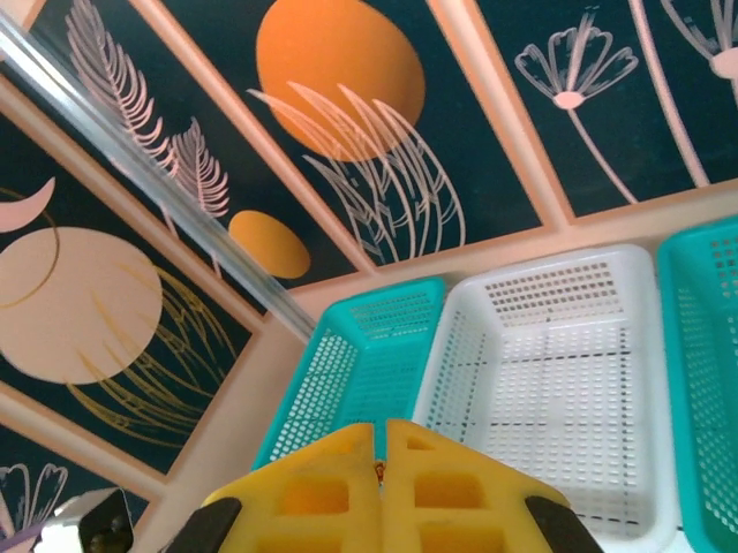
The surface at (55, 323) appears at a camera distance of 691 mm.
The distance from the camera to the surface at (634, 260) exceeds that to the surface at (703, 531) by 203 mm.
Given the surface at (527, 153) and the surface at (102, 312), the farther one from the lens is the surface at (102, 312).
